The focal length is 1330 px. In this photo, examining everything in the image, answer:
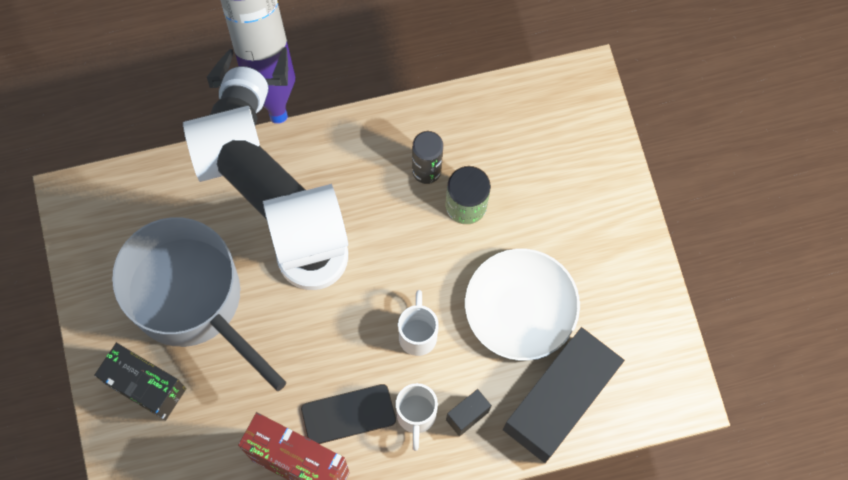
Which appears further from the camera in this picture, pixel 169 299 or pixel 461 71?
pixel 461 71

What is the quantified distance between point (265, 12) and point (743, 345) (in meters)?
1.373

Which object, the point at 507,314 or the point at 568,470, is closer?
the point at 507,314

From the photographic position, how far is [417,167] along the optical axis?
7.559 ft

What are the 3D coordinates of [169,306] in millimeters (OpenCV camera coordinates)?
(-439, 115, 2301)

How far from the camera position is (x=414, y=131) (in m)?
2.402

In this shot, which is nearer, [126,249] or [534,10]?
[126,249]

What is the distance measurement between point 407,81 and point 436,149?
0.866 metres

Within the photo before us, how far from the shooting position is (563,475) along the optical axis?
2.837 metres

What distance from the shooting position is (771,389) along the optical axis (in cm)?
289.6

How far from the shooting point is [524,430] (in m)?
2.160

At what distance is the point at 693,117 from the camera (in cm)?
307.2

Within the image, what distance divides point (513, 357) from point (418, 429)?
20.8cm

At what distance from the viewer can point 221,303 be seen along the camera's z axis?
230.4 centimetres

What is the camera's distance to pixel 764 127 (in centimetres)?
306.7

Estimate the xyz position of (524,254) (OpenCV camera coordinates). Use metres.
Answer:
(0.174, 0.025, 2.303)

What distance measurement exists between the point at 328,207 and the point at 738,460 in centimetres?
136.1

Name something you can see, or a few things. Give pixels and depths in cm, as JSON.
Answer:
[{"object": "mug", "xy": [416, 410], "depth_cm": 225.6}, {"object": "box", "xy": [563, 395], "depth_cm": 217.7}]
